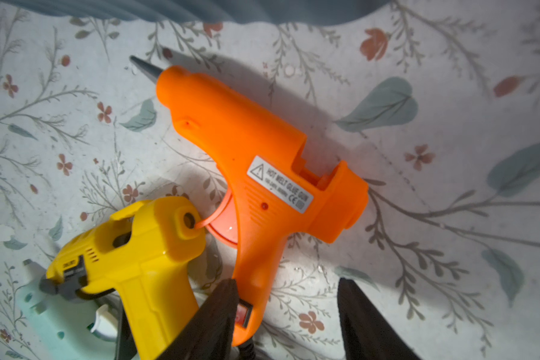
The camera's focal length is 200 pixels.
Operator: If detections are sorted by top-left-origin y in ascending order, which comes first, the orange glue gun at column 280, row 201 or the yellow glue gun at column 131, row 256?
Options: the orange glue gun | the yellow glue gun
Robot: the orange glue gun
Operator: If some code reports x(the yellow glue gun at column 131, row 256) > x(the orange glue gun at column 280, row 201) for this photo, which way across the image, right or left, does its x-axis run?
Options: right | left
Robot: left
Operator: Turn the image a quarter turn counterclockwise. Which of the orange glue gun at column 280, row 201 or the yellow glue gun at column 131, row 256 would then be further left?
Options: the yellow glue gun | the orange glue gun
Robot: the orange glue gun
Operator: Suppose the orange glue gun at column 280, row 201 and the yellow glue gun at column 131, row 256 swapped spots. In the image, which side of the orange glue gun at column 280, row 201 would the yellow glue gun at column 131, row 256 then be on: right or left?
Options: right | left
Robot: right
